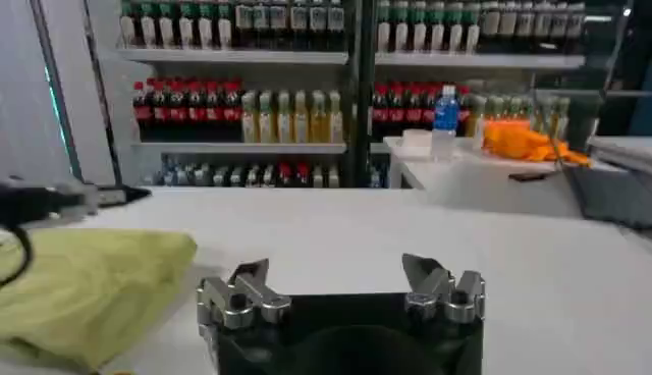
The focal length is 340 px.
Estimate the distance between the camera and the T-shirt at pixel column 87, row 290. [feet] Answer: 1.2 feet
What depth would a depth sensor at the camera report for the spot at pixel column 141, row 345? [feet] Answer: 1.0 feet
Tell me the distance from the camera to the spot at pixel column 501, row 79. [feet] Answer: 5.4 feet
